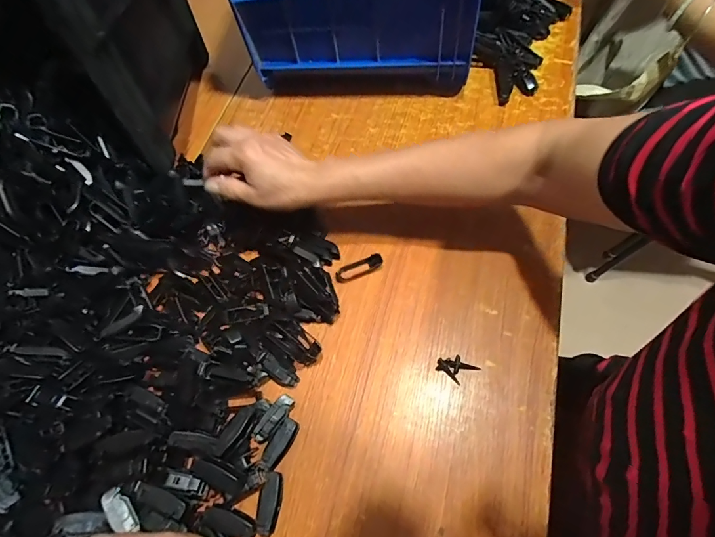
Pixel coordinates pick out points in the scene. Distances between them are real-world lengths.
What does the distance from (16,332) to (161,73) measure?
13.53 inches

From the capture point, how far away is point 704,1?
20.67 inches

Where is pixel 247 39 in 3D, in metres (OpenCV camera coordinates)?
(-0.147, -0.305, 0.522)

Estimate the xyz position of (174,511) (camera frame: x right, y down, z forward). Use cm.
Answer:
(-15.8, 20.9, 33.7)

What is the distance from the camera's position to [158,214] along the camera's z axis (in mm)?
459

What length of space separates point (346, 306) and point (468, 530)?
23.7 centimetres

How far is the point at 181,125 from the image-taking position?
610 millimetres

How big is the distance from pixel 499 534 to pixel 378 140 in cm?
46.7

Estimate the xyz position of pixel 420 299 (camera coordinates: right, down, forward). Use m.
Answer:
(0.070, 0.035, 0.439)

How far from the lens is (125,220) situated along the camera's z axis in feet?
1.492

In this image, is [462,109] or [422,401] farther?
[462,109]

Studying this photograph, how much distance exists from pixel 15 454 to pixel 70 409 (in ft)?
0.159

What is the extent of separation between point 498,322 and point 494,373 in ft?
0.180

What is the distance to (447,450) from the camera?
0.365 m

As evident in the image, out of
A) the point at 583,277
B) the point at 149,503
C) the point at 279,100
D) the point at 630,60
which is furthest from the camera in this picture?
the point at 583,277

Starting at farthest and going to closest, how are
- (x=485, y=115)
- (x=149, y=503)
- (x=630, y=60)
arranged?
(x=630, y=60) → (x=485, y=115) → (x=149, y=503)

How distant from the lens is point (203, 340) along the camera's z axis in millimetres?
432

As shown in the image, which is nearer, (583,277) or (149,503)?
(149,503)

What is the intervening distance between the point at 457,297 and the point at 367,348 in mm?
115

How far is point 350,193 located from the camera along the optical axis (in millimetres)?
397

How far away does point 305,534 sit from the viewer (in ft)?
1.141

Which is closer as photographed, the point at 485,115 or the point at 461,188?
the point at 461,188

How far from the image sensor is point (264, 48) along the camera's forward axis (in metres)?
0.535
